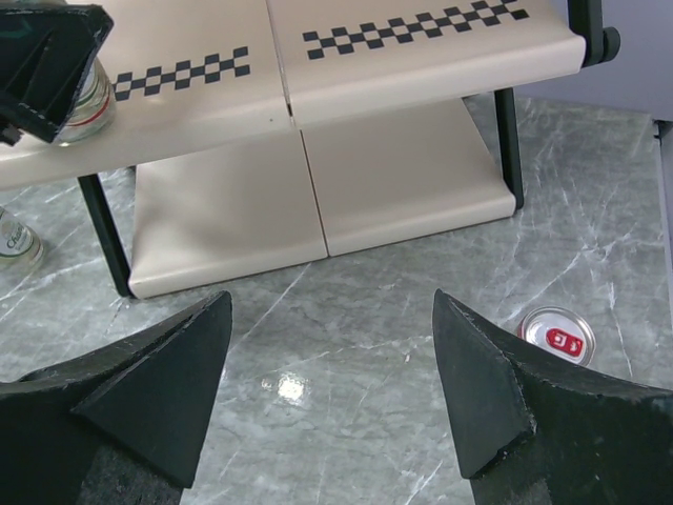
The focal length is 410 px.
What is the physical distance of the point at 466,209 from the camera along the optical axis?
487 mm

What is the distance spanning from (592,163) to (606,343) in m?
0.245

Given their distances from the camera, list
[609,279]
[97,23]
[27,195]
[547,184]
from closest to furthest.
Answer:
[97,23] → [609,279] → [547,184] → [27,195]

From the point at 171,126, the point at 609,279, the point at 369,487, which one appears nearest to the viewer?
the point at 171,126

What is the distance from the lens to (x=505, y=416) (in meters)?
0.079

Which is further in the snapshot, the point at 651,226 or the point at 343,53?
the point at 651,226

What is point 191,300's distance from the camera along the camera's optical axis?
48.3 centimetres

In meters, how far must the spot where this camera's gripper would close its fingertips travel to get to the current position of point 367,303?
0.320

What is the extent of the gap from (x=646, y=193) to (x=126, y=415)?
608 mm

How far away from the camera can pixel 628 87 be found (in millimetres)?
556

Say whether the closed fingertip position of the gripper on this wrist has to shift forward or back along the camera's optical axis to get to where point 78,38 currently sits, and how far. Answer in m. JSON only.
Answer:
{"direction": "forward", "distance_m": 0.082}

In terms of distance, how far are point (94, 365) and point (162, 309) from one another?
1.421ft

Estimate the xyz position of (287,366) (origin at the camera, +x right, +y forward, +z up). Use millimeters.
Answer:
(-60, 436, -122)

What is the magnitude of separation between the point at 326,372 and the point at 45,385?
1.248 feet

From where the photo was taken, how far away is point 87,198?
447 millimetres

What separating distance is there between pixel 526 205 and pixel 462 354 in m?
0.457

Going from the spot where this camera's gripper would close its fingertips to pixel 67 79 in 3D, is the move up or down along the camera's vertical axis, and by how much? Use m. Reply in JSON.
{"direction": "up", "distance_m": 0.116}

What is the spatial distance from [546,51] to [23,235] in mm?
586

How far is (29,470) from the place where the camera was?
60 millimetres

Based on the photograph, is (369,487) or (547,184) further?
(547,184)

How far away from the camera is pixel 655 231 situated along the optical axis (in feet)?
1.583

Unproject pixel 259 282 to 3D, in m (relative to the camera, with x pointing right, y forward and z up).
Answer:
(-0.101, 0.488, -0.037)

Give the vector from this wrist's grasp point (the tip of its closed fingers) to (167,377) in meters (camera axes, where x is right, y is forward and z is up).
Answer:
(-0.037, -0.052, -0.012)

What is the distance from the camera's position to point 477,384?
0.313ft

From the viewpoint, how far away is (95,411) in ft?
0.229

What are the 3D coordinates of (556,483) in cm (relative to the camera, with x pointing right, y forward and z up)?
(3.4, 6.5, -3.7)

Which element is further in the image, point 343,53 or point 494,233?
point 494,233
